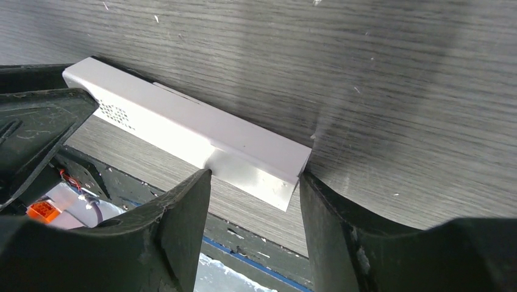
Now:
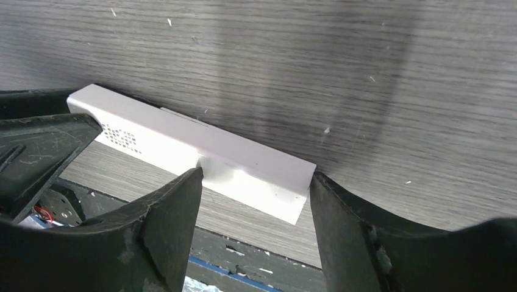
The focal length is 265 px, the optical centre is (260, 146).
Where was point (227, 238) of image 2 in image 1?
[227, 221]
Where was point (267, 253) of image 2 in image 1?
[264, 240]
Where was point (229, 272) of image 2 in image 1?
[231, 251]
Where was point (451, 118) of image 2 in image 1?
[441, 137]
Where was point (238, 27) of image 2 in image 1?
[220, 28]
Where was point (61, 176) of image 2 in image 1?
[82, 150]
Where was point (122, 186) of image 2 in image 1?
[134, 166]
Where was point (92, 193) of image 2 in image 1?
[109, 169]
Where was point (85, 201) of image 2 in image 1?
[104, 175]
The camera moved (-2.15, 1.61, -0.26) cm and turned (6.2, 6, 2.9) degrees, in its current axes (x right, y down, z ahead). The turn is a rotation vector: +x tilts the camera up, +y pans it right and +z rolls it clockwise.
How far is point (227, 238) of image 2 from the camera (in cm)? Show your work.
Match in image 1: (227, 221)
Lens distortion: small
Without the rotation = (227, 221) rotated by (-6.2, -6, -2.9) degrees = (201, 257)
Parallax in x = 201 − 227 = -26 px
Pixels from centre = 201 − 260 = -59 px
Depth = (focal length × move right − pixels from centre × move ahead) / parallax = (265 × (-2.15) − (-59) × (-0.26)) / (-26) = (-569.75 − 15.34) / (-26) = -585.09 / (-26) = 22.5 cm
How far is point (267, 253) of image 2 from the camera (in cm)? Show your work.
Match in image 1: (264, 240)
Lens distortion: small
Without the rotation = (264, 240) rotated by (-6.2, -6, -2.9) degrees = (241, 274)
Parallax in x = 241 − 267 = -26 px
Pixels from centre = 241 − 260 = -19 px
Depth = (focal length × move right − pixels from centre × move ahead) / parallax = (265 × (-2.15) − (-19) × (-0.26)) / (-26) = (-569.75 − 4.94) / (-26) = -574.69 / (-26) = 22.1 cm
